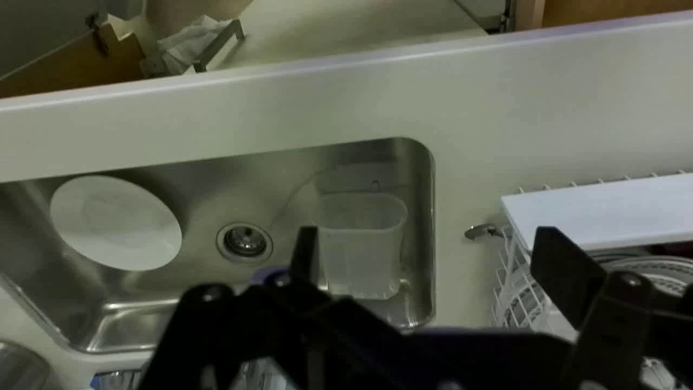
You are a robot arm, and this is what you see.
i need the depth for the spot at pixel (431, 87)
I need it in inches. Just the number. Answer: 18.6
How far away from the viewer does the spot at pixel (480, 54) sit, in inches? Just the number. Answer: 17.7
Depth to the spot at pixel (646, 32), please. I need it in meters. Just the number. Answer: 0.435
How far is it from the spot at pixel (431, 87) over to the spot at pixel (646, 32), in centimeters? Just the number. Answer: 23.5
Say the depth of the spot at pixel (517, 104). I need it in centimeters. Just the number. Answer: 48.4
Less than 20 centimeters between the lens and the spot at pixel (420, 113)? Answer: no
